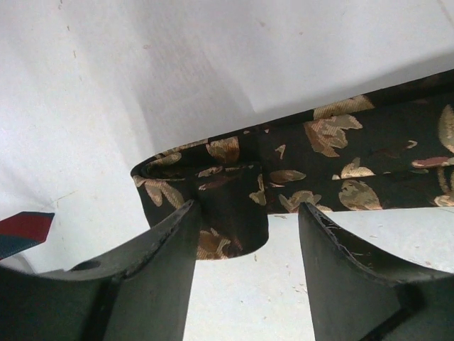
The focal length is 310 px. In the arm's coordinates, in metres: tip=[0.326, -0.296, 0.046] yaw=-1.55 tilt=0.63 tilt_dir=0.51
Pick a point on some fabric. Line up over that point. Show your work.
Fabric: pixel (18, 232)
Going straight down, the gripper lands at: (246, 207)
Gap right in the picture ≈ -0.190 m
Gap up in the picture ≈ -0.055 m
Picture right, in the arm's axes = (cos(yaw), sin(yaw)) = (cos(-1.55), sin(-1.55)) = (0.021, -1.000)
Picture up, in the arm's axes = (-sin(yaw), cos(yaw)) = (1.000, 0.021)
Move = gap right * picture right + gap up * picture up = -0.190 * (0.021, -1.000) + (-0.055) * (1.000, 0.021) = (-0.059, 0.189) m
Target = tip + move = (0.326, -0.296) + (-0.059, 0.189) = (0.267, -0.107) m
Length of the move = sqrt((-0.059)^2 + 0.189^2) = 0.198 m
Lined up already (within 0.02 m)? 0.198 >= 0.02, so no
